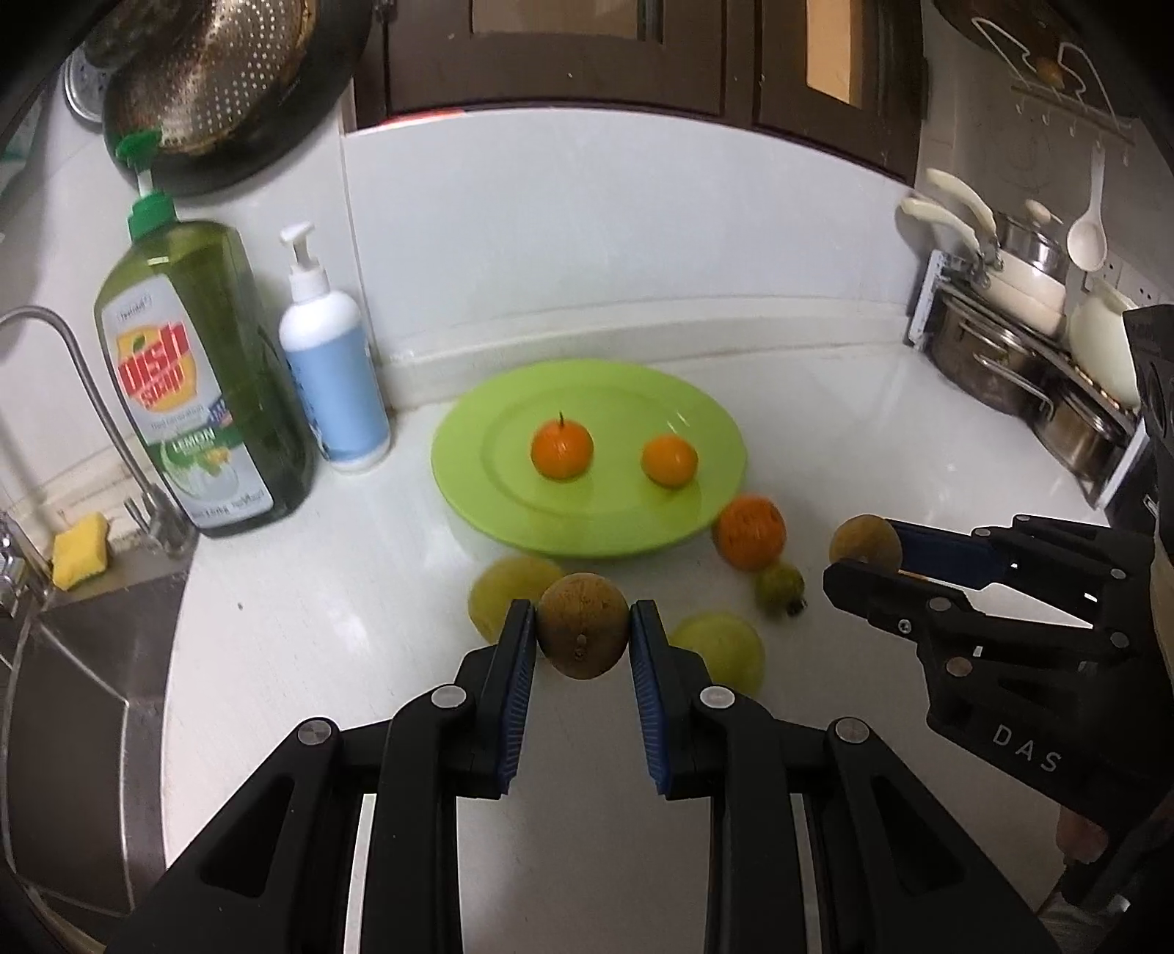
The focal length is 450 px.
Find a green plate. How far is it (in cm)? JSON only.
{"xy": [469, 470], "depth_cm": 29.3}
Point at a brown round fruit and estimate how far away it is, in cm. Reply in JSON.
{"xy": [584, 623], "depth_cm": 10.8}
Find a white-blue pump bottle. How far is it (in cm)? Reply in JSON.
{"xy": [334, 367], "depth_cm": 25.2}
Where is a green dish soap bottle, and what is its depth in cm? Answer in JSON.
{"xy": [202, 381], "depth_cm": 18.8}
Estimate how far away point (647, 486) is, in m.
0.295
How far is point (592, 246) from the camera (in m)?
0.349
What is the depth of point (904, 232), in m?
0.421
